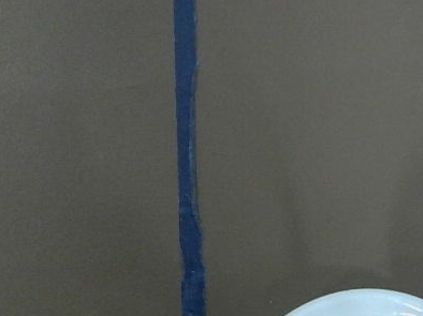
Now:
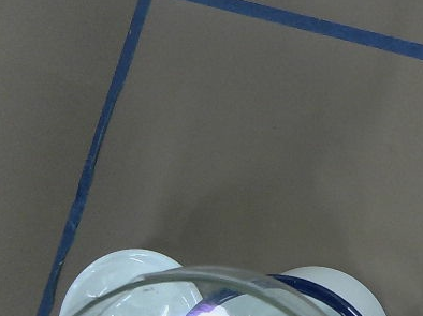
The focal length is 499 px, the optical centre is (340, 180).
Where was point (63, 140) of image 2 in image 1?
[126, 188]
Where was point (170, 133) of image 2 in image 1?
[306, 111]
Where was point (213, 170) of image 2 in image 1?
[398, 141]
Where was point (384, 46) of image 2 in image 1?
out of view
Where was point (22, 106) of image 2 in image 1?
[26, 161]
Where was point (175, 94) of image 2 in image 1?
[291, 53]
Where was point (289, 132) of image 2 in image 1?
out of view
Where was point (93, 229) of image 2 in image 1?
[237, 310]
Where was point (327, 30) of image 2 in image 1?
out of view
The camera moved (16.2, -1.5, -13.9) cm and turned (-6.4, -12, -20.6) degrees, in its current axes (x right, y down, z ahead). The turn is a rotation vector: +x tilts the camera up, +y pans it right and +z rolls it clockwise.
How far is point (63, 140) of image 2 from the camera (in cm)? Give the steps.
In image 1: (126, 188)
Lens distortion: small
With the camera's turn undone = (126, 188) rotated by (6.4, 12, 20.6) degrees = (257, 80)
Disparity in x = 257 − 63 = 194 px
Pixels from centre = 257 − 340 = -83 px
Depth = (focal length × move right − pixels from centre × move ahead) ÷ disparity = (499 × 16.2 − (-83) × (-13.9)) ÷ 194 = (8083.8 − 1153.7) ÷ 194 = 6930.1 ÷ 194 = 35.7 cm
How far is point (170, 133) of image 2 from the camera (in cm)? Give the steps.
In image 1: (306, 111)
Lens distortion: small
With the camera's turn undone = (306, 111) rotated by (6.4, 12, 20.6) degrees = (447, 64)
Disparity in x = 447 − 170 = 277 px
Pixels from centre = 447 − 340 = 107 px
Depth = (focal length × move right − pixels from centre × move ahead) ÷ disparity = (499 × 16.2 − 107 × (-13.9)) ÷ 277 = (8083.8 − (-1487.3)) ÷ 277 = 9571.1 ÷ 277 = 34.6 cm
